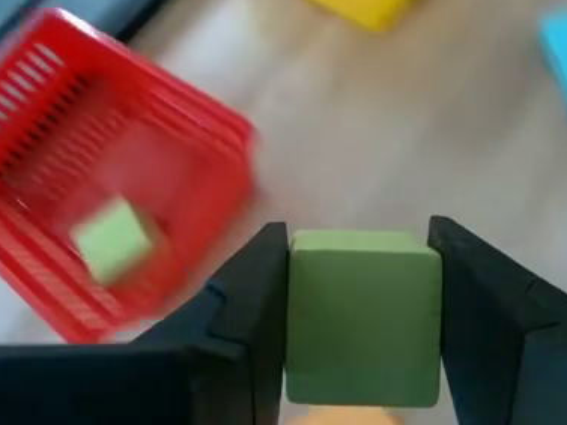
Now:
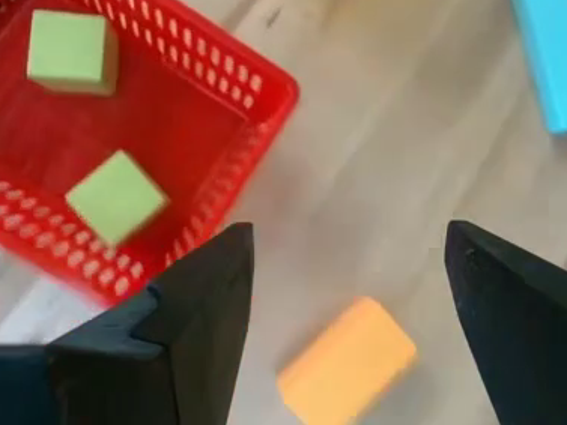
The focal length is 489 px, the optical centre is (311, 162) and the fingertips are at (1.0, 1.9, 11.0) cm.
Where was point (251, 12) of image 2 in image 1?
[266, 90]
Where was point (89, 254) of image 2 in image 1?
[82, 295]
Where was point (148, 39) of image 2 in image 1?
[165, 116]
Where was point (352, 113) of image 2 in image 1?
[358, 170]
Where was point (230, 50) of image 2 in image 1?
[200, 104]
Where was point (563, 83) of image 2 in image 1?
out of view
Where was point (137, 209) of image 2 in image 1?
[127, 253]
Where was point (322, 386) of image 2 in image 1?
out of view
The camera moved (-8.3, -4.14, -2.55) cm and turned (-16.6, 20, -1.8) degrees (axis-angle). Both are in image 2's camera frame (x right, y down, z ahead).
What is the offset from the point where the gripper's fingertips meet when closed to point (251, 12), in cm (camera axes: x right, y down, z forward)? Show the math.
Same point in image 1: (266, 90)
Lens distortion: small
With the camera's turn undone = (266, 90) rotated by (16.6, -20, 1.8) degrees = (70, -89)
Shift in x = 70 - 251 = -181 px
Pixels from centre = 70 - 311 = -241 px
Depth = (focal length × move right - pixels from centre × move ahead) / shift = (489 × (-8.3) - (-241) × (-2.55)) / (-181) = (-4058.7 - 614.55) / (-181) = -4673.25 / (-181) = 25.8 cm
Right of the camera = (x - centre x) × depth / focal length = (251 - 311) × 25.8 / 489 = -3.2 cm
Down from the camera = (y - centre y) × depth / focal length = (12 - 162) × 25.8 / 489 = -7.9 cm
From the fingertips = (right, down, depth) - fingertips = (-3.2, -7.9, 25.8) - (1.0, 1.9, 11.0) = (-4.2, -9.8, 14.8) cm
If I closed now, would that point be between the fingertips? no
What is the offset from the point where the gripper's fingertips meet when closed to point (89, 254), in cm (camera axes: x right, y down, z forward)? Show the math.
Same point in image 1: (82, 295)
Lens distortion: small
With the camera's turn undone = (82, 295) rotated by (16.6, -20, 1.8) degrees = (-167, 153)
Shift in x = -167 - 89 = -256 px
Pixels from centre = -167 - 311 = -478 px
Depth = (focal length × move right - pixels from centre × move ahead) / shift = (489 × (-8.3) - (-478) × (-2.55)) / (-256) = (-4058.7 - 1218.9) / (-256) = -5277.6 / (-256) = 20.6 cm
Right of the camera = (x - centre x) × depth / focal length = (89 - 311) × 20.6 / 489 = -9.4 cm
Down from the camera = (y - centre y) × depth / focal length = (254 - 162) × 20.6 / 489 = 3.9 cm
From the fingertips = (right, down, depth) - fingertips = (-9.4, 3.9, 20.6) - (1.0, 1.9, 11.0) = (-10.4, 2.0, 9.6) cm
If I closed now, would that point be between the fingertips? no
